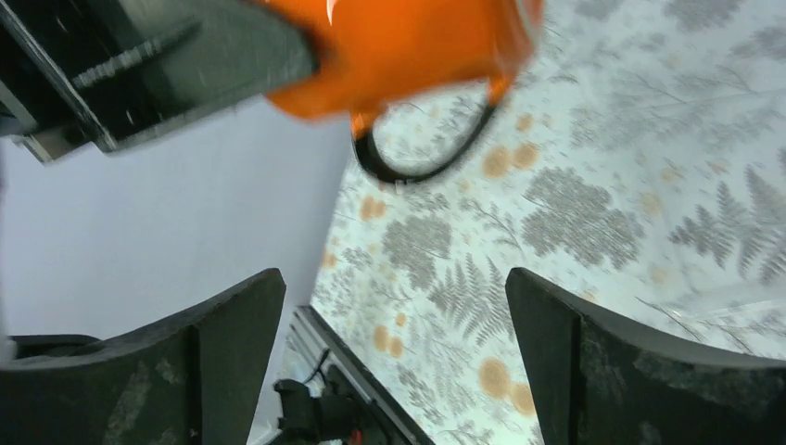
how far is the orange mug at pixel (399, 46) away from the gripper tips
Distance is 3.1 in.
